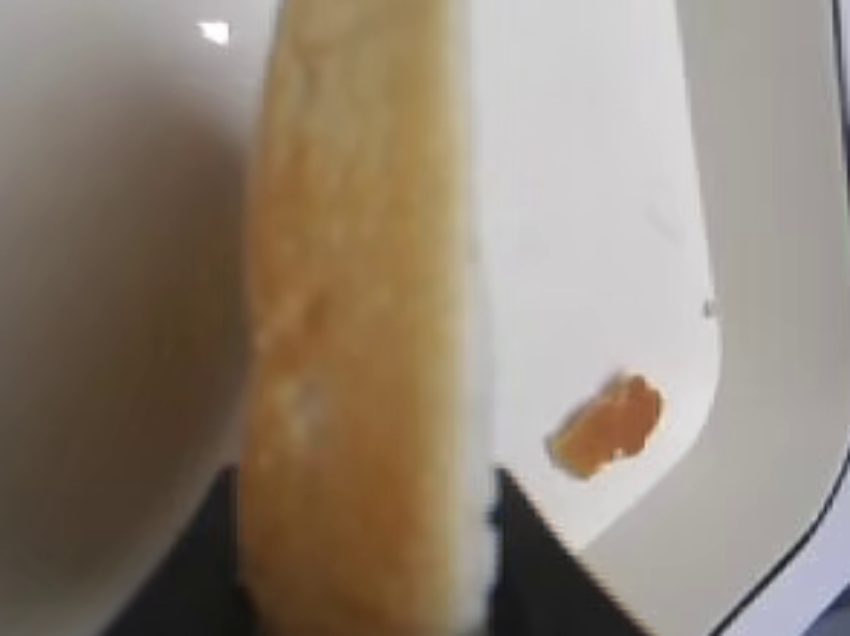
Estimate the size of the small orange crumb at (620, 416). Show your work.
True size ≈ 2.2 cm
Opposite edges: (567, 470), (653, 384)
Size in the image = √((653 - 567)² + (470 - 384)²) = 122 px
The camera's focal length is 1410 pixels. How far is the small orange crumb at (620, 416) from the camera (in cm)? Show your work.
Distance from the camera = focal length × true size / size in the image = 1410 × 2.2 / 122 = 25.4 cm
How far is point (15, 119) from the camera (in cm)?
15.9
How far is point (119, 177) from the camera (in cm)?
17.0
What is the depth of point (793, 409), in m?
0.261
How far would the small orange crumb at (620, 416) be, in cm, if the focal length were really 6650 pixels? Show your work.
Distance from the camera = focal length × true size / size in the image = 6650 × 2.2 / 122 = 119.9 cm
